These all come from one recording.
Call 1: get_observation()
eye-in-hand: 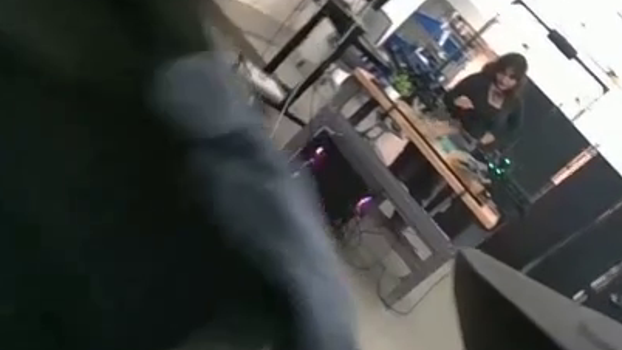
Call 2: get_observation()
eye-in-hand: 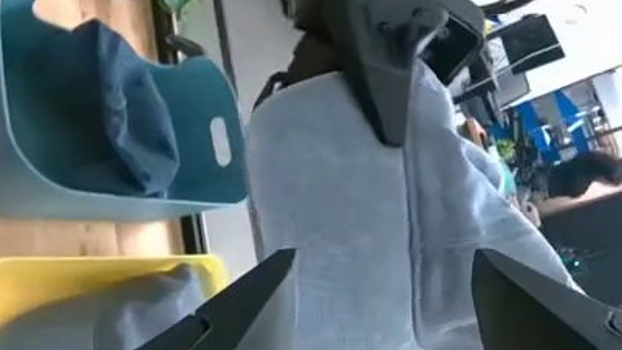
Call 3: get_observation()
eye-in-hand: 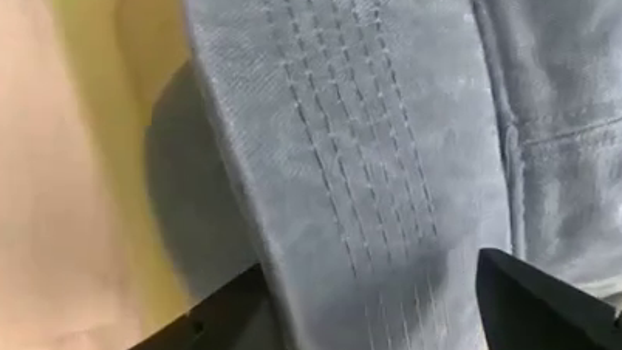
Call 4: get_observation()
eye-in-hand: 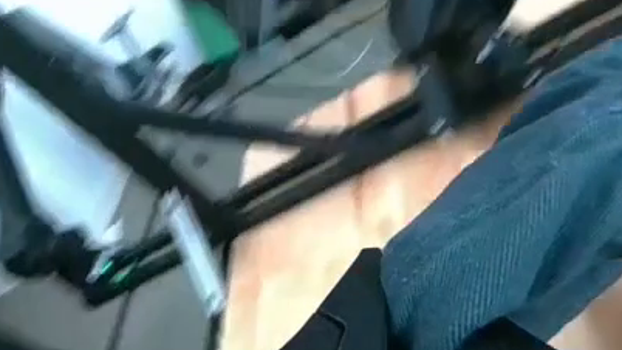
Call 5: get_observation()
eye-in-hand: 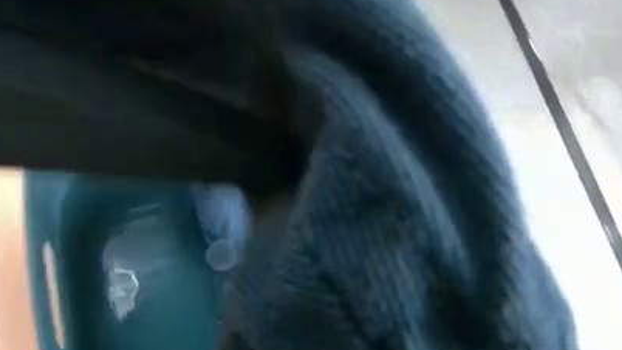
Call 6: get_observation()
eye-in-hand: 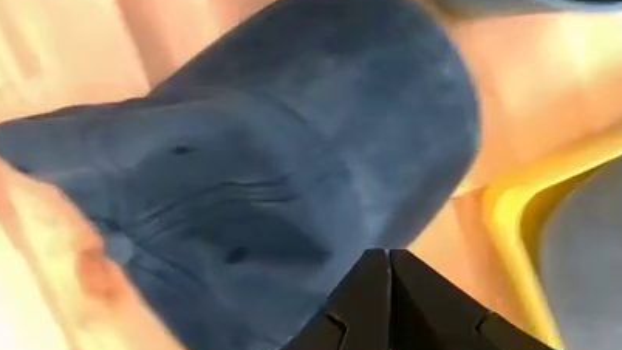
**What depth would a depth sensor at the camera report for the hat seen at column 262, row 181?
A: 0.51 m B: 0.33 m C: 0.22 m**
C

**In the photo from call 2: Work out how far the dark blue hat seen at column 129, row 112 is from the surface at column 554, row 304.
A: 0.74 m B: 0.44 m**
B

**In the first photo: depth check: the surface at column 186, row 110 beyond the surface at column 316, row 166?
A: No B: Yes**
A

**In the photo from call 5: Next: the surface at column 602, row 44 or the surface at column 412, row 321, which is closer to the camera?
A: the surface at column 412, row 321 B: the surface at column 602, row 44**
A

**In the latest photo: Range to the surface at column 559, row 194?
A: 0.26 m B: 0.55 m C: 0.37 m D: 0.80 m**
A

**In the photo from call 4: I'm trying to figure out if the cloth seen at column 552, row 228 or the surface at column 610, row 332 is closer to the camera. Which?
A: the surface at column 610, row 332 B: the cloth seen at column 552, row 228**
B

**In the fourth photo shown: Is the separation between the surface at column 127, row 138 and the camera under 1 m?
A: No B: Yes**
B

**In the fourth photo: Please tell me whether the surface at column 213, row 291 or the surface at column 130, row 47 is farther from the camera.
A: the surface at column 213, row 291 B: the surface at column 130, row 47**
B

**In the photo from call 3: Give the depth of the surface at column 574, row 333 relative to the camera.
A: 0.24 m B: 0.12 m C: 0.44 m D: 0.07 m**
D

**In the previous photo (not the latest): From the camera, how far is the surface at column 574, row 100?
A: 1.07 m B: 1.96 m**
B

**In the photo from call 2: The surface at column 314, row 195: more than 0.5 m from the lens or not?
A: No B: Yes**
A

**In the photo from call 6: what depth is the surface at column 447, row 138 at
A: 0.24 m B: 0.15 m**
A

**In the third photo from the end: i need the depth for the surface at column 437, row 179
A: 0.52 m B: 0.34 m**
A

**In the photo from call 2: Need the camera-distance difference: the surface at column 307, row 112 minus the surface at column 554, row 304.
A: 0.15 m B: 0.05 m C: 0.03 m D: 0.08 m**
A

